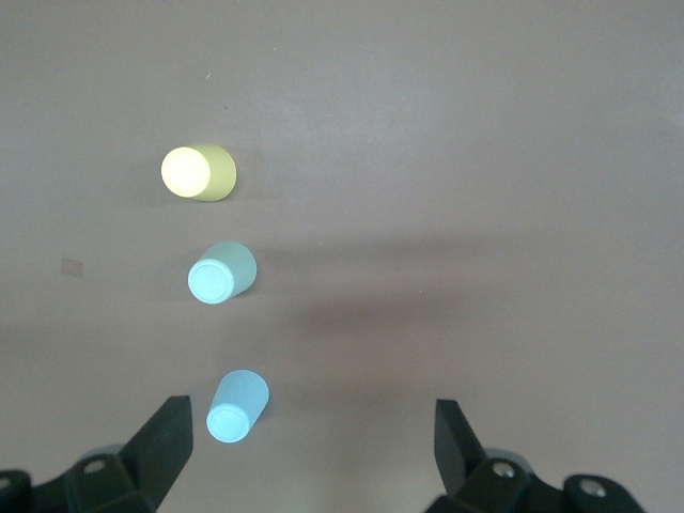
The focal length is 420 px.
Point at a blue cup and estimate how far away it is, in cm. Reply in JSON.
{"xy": [241, 398], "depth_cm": 51.1}
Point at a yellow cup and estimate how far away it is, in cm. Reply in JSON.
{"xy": [198, 171], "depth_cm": 47.2}
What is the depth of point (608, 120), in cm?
53.2
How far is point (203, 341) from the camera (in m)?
0.598
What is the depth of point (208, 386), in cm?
61.1
